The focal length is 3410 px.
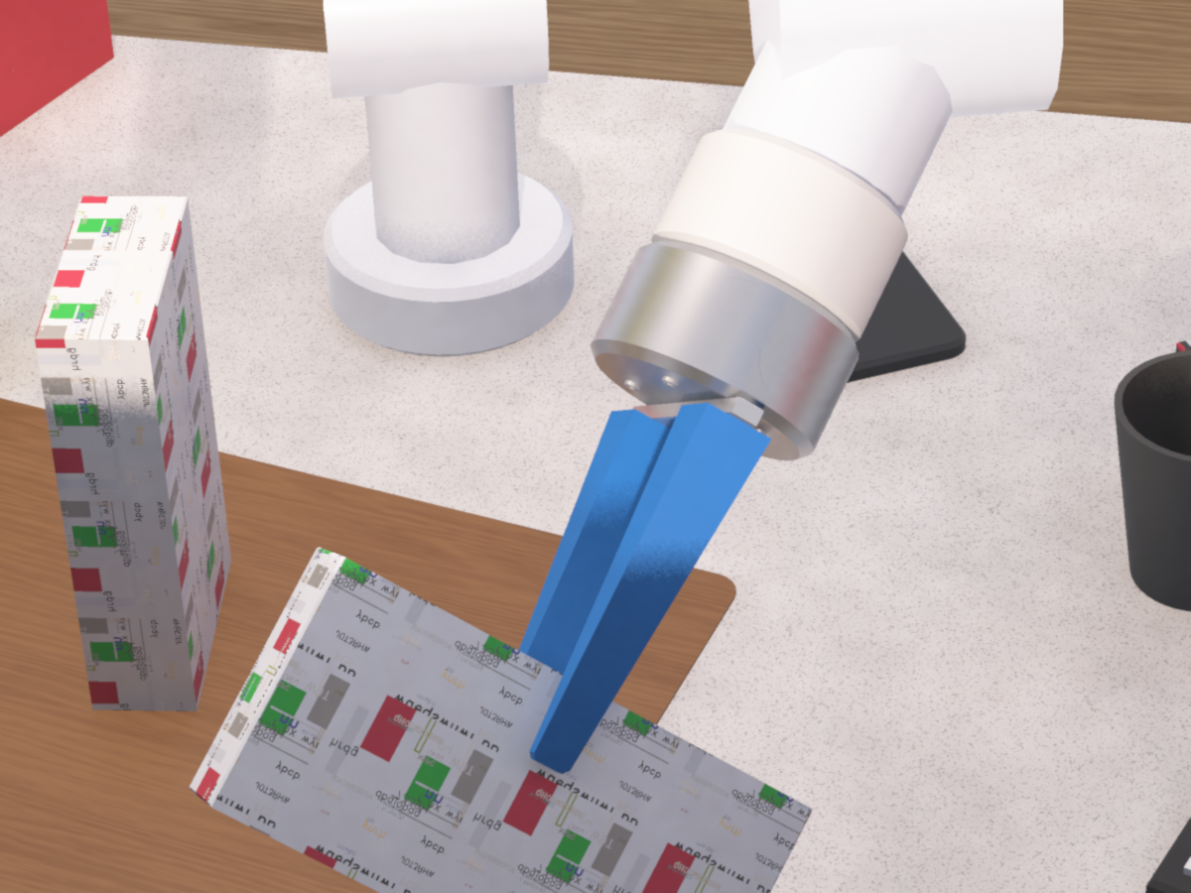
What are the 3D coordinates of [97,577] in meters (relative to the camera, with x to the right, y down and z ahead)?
(-0.180, 0.048, 1.234)

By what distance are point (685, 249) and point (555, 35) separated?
2.51 meters

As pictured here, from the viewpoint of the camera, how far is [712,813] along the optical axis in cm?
105.1

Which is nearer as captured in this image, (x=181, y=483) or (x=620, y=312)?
(x=620, y=312)

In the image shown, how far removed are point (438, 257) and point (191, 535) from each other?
0.773 feet

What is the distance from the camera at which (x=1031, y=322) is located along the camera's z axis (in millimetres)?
1459

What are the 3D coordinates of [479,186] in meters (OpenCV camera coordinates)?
(-0.048, -0.109, 1.427)

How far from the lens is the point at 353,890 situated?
1193 mm

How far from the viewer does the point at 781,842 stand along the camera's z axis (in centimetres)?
105.8

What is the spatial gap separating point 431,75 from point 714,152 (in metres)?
0.34

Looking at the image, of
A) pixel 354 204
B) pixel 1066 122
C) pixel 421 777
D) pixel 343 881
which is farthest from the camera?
pixel 1066 122

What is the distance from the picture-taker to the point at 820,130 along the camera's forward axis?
1.06m

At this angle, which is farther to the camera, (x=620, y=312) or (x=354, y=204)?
(x=354, y=204)

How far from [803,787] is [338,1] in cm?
37.2

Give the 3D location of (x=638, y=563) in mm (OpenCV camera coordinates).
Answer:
(13, 35, 1027)

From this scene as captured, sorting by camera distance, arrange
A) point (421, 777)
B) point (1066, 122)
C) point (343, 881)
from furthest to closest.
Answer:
point (1066, 122) > point (343, 881) > point (421, 777)

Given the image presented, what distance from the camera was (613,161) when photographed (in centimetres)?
157.3

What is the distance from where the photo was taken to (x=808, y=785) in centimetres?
123.1

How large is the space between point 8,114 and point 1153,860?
693 mm

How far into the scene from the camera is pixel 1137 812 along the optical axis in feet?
3.98

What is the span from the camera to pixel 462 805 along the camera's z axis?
1.03 metres

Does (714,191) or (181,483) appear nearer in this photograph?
(714,191)

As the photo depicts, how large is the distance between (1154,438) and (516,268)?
0.29 m
